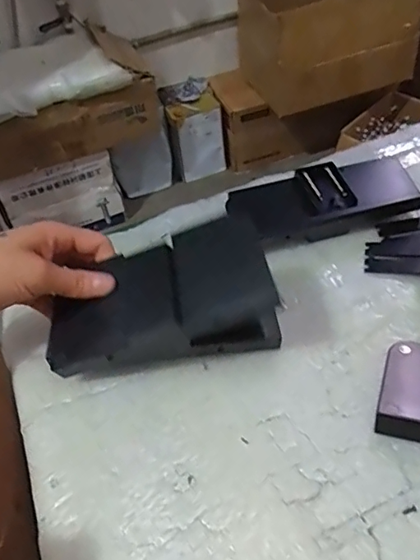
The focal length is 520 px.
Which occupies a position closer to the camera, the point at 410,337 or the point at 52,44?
the point at 410,337

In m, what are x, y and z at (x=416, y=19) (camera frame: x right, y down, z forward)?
(0.592, -0.747, 1.437)

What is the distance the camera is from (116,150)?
5.097 feet

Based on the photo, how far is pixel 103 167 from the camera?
1569 millimetres

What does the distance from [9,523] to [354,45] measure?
4.746 feet

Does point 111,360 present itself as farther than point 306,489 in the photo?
Yes

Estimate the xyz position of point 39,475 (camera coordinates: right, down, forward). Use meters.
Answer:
(-0.112, 0.128, 0.348)

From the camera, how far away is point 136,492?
1.078ft

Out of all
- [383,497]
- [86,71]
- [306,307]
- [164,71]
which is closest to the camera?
[383,497]

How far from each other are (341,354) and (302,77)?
1.331 meters

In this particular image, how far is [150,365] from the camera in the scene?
380 mm

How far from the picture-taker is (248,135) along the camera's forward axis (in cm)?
170.4

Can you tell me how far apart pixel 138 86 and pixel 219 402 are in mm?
1227

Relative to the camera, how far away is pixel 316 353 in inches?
15.03

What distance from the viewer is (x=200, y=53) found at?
1.737m

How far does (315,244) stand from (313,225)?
0.018m

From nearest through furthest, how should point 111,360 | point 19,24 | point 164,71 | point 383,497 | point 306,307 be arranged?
1. point 383,497
2. point 111,360
3. point 306,307
4. point 19,24
5. point 164,71

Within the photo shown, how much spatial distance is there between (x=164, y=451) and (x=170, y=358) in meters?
0.064

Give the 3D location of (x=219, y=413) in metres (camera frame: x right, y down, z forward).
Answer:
(0.006, 0.090, 0.359)

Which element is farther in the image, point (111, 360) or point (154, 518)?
point (111, 360)

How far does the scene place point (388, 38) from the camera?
147.4 cm

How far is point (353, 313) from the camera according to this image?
40.4 centimetres

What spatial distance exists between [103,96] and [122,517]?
126.2 cm
